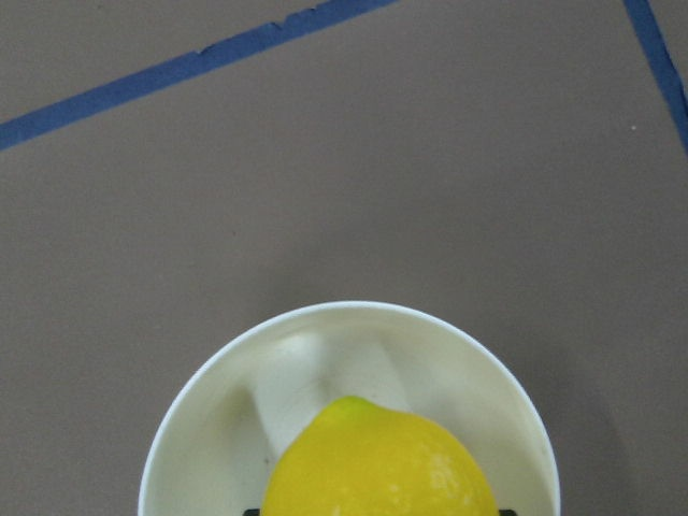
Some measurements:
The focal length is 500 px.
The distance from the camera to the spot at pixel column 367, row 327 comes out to 0.176 m.
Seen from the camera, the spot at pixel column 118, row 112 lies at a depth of 0.190 m.
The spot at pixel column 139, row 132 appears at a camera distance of 0.190 m.
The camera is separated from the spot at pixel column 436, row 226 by 0.190 m.
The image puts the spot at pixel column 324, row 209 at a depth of 0.190 m.
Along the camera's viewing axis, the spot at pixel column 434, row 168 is 0.190 m out.
